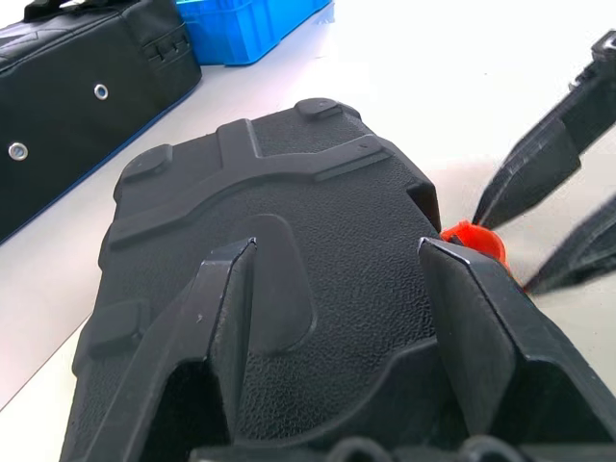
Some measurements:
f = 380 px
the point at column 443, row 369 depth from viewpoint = 9.2 cm.
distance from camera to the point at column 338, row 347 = 10.5 cm.
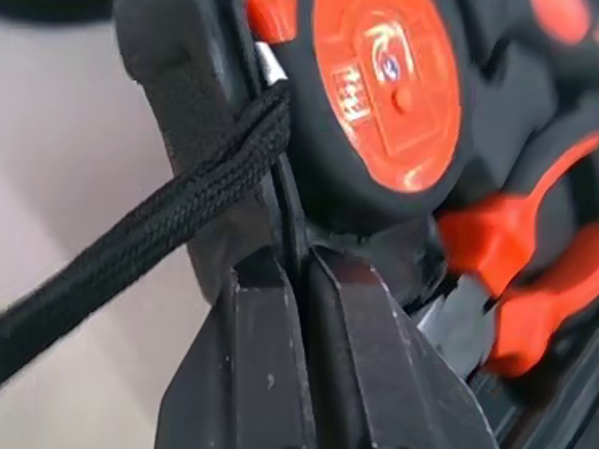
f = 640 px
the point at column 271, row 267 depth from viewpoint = 8.8 cm.
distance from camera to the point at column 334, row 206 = 10.6 cm.
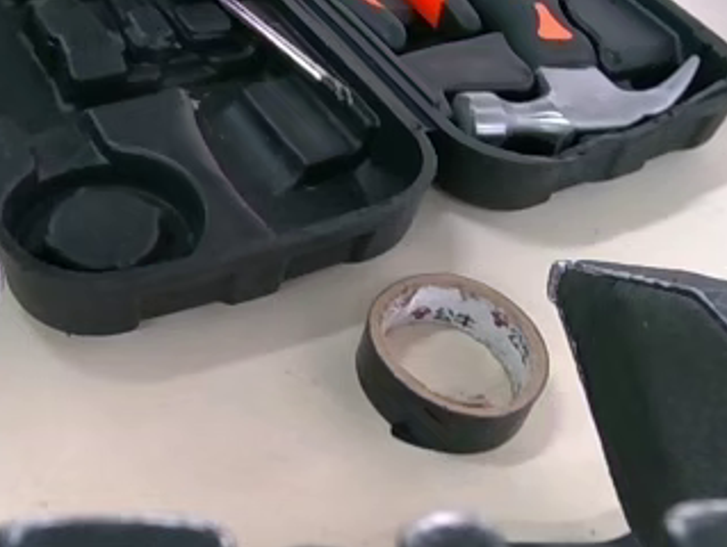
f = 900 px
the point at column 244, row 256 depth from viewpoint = 24.0 cm.
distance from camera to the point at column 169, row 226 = 25.6 cm.
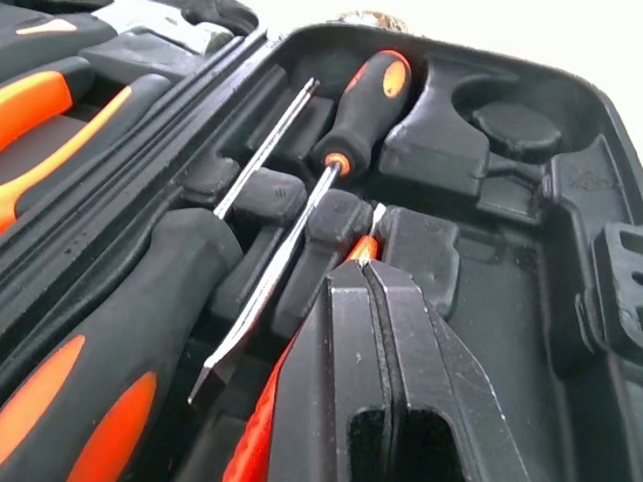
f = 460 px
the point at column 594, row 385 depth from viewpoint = 10.5 cm.
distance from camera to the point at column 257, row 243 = 12.1 cm.
